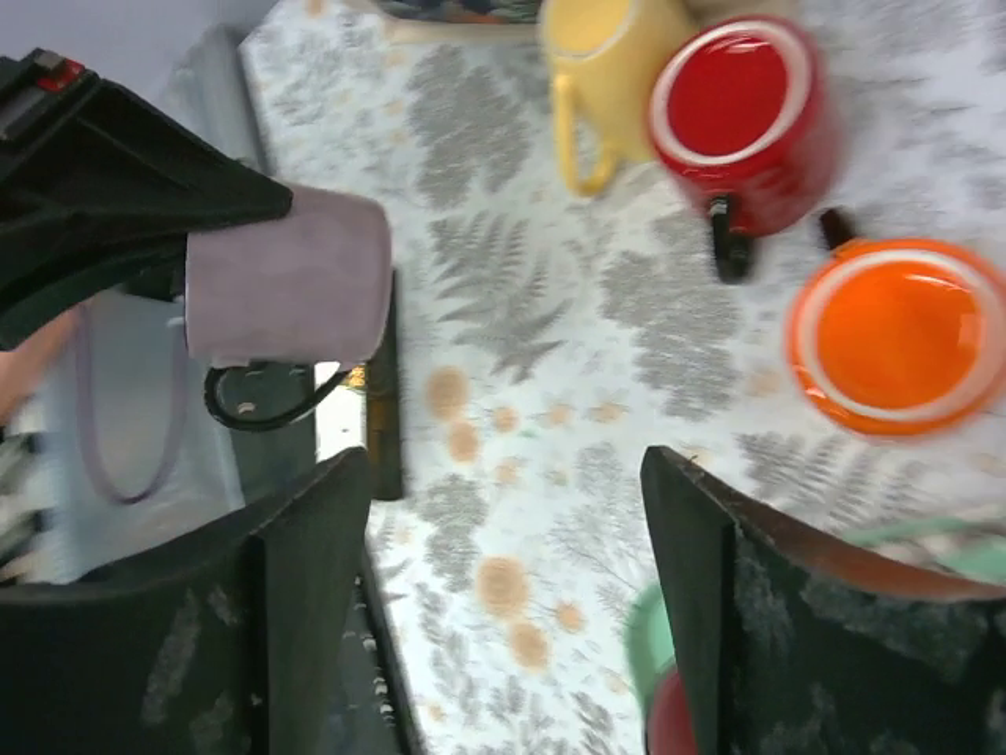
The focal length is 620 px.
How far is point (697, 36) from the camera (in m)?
0.30
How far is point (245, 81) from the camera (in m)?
0.65
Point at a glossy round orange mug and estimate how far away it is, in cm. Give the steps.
Pixel: (896, 331)
Edges: (888, 434), (907, 238)
Size in the image = √((907 - 888)² + (434 - 238)²) = 197 px
True size ≈ 7.9 cm
Distance = focal length · true size / size in the image = 620 · 7.9 / 197 = 24.9 cm
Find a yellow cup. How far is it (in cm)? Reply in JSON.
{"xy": [609, 47], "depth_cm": 30.5}
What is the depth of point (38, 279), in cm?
22.7
